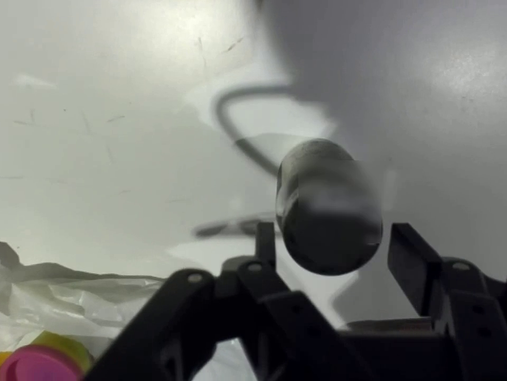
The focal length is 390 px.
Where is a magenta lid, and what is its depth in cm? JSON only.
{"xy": [35, 364], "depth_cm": 23.2}
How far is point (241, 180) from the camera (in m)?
0.24
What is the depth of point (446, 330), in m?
0.10
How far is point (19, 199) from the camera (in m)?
0.26
